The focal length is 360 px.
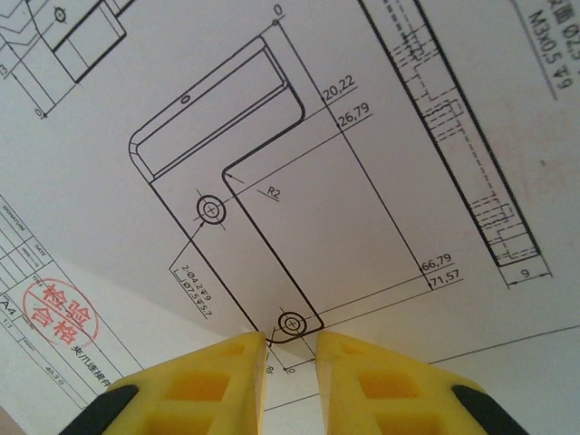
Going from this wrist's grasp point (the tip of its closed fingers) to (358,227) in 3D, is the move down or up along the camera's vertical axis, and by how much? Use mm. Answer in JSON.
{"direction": "up", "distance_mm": 32}

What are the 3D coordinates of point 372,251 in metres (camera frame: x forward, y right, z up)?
(0.079, 0.018, -0.008)

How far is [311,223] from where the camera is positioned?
0.262ft

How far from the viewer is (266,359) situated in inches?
3.80

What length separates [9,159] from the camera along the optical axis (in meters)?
0.094

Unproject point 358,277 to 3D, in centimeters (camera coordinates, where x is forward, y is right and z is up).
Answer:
(8.2, 1.5, -1.5)

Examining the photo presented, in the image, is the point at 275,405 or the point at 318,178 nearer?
the point at 318,178

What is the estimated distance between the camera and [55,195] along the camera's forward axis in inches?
3.75

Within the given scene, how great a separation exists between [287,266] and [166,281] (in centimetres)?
3.6

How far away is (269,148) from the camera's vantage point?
0.076 meters

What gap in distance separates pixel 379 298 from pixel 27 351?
12.5 cm

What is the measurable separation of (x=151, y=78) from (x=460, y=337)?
0.091 meters

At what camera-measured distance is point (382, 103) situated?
67 millimetres

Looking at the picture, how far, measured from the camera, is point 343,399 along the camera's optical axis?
0.200 ft

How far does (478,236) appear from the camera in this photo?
72 millimetres

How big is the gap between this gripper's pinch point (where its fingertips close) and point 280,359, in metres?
0.007

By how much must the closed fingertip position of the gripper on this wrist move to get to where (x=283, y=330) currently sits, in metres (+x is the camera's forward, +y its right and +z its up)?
(0.000, -0.003, 0.005)

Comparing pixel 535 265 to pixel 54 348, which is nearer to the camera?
pixel 535 265

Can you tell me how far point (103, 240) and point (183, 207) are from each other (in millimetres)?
29

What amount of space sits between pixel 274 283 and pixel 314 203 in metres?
0.024

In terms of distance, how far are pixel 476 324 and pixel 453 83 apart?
53 millimetres

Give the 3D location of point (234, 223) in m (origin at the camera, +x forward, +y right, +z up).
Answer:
(0.085, -0.014, -0.002)

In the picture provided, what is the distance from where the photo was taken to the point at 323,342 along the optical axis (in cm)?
8.5

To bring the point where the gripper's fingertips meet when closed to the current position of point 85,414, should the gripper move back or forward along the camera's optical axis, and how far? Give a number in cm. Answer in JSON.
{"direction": "back", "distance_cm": 3.7}
